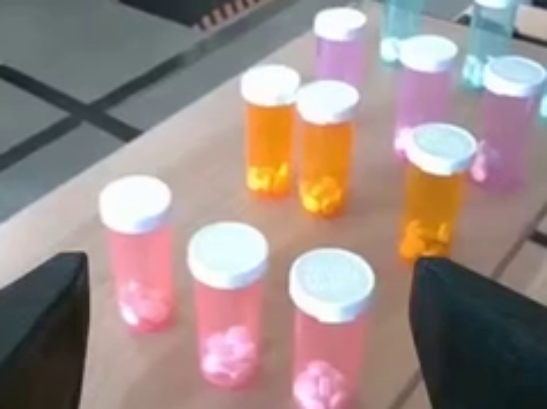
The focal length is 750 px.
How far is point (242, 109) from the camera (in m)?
0.429
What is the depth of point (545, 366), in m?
0.075
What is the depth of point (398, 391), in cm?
26.9
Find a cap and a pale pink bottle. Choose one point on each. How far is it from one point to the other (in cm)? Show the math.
Cap: pixel (134, 194), depth ≈ 27.3 cm
Pale pink bottle: pixel (334, 281), depth ≈ 23.3 cm
Gap across the image ≈ 7.1 cm
Depth gap = 27.3 - 23.3 = 4.0 cm
Distance = √(gap across the image² + depth gap²) = √(7.1² + 4.0²) = 8.1 cm
